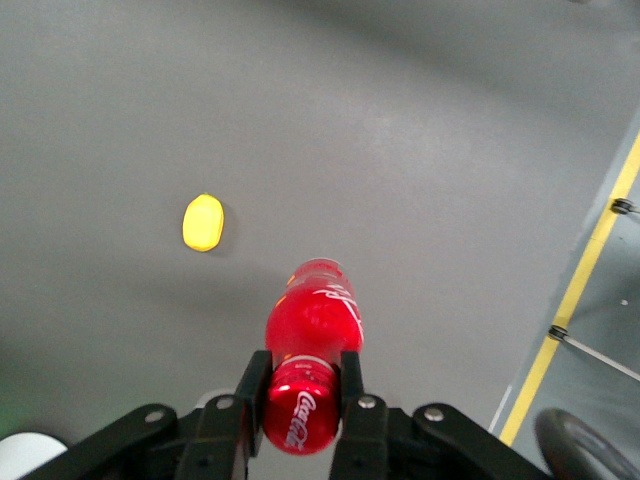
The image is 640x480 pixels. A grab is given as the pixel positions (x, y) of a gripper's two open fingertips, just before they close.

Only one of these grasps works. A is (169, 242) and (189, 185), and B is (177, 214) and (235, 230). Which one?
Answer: B

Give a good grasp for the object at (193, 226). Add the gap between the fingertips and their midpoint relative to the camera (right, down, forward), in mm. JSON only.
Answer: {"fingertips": [[182, 216], [230, 227]], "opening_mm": 71, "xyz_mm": [-173, -27, 564]}

